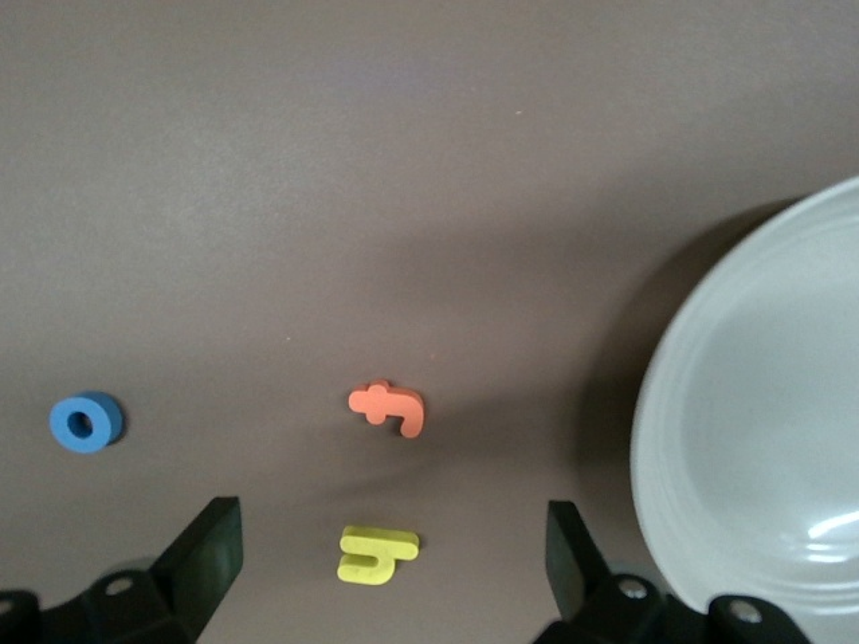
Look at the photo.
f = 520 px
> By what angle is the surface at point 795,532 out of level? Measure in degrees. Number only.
2
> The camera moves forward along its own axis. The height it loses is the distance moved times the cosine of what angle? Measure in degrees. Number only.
12
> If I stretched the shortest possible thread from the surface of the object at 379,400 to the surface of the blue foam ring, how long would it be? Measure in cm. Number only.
9.6
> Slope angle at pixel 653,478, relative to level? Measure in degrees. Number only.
52
